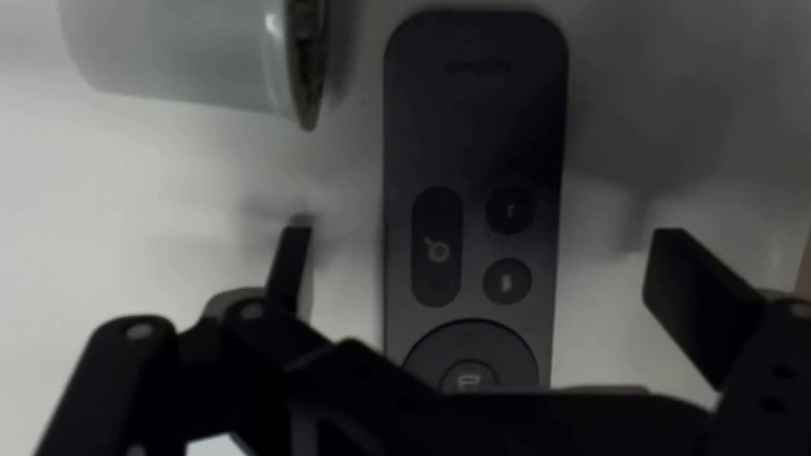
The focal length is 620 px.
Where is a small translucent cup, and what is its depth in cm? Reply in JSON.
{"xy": [175, 11], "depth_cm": 12.2}
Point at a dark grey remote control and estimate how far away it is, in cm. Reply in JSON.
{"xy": [474, 117], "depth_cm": 16.0}
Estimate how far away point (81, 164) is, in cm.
16.3
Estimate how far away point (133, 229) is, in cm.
16.8
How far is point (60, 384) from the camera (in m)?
0.177
